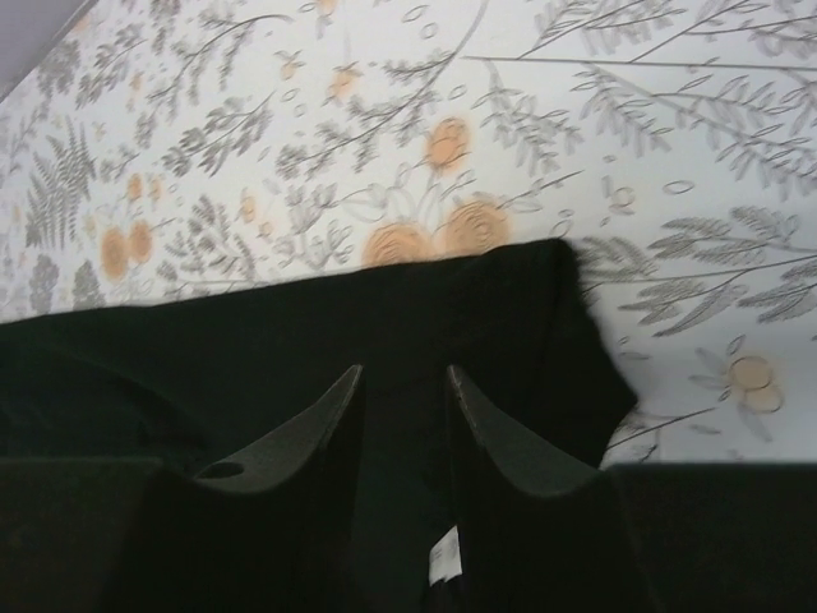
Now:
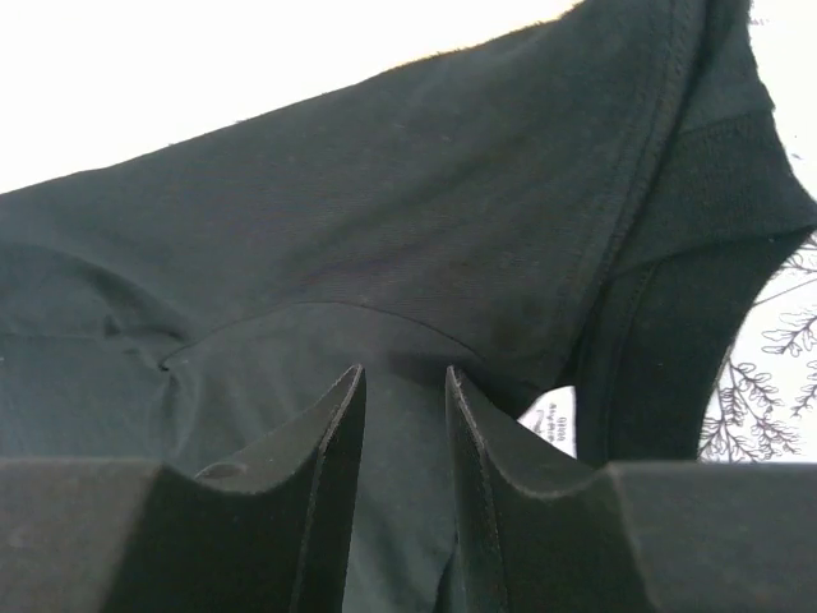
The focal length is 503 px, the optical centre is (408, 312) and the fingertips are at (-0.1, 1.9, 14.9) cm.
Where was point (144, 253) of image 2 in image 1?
[178, 380]
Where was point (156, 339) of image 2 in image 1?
[183, 447]
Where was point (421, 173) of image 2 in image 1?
[395, 342]
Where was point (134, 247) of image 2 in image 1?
[169, 374]
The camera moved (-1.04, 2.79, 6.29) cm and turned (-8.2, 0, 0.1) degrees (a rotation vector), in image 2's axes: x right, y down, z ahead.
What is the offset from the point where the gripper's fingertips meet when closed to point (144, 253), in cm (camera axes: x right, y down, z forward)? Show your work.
Match in image 1: (178, 380)
Lens distortion: small
With the camera's turn undone = (178, 380) rotated by (8.2, 0, -0.1) degrees = (180, 308)
Shift in y = 308 − 253 = 55 px
Pixels from centre = 308 − 312 = -4 px
Depth = (focal length × move down − pixels from centre × move ahead) / shift = (503 × 2.79 − (-4) × 6.29) / 55 = (1403.37 − (-25.16)) / 55 = 1428.53 / 55 = 26.0 cm
Right of the camera ≈ -13.8 cm
Down from the camera ≈ -3.1 cm
Offset = (right, down, depth) − fingertips = (-13.8, -3.1, 26.0) − (-0.1, 1.9, 14.9) = (-13.7, -5.0, 11.1) cm
If I closed now, would that point be between the fingertips? no
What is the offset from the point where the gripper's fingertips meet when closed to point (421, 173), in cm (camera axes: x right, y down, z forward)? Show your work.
Match in image 1: (395, 342)
Lens distortion: small
With the camera's turn undone = (395, 342) rotated by (8.2, 0, -0.1) degrees = (395, 270)
Shift in y = 270 − 173 = 97 px
Pixels from centre = 270 − 312 = -42 px
Depth = (focal length × move down − pixels from centre × move ahead) / shift = (503 × 2.79 − (-42) × 6.29) / 97 = (1403.37 − (-264.18)) / 97 = 1667.55 / 97 = 17.2 cm
Right of the camera = (x − centre x) × depth / focal length = (421 − 408) × 17.2 / 503 = 0.4 cm
Down from the camera = (y − centre y) × depth / focal length = (173 − 312) × 17.2 / 503 = -4.8 cm
Offset = (right, down, depth) − fingertips = (0.4, -4.8, 17.2) − (-0.1, 1.9, 14.9) = (0.5, -6.7, 2.3) cm
If I closed now, would that point be between the fingertips? no
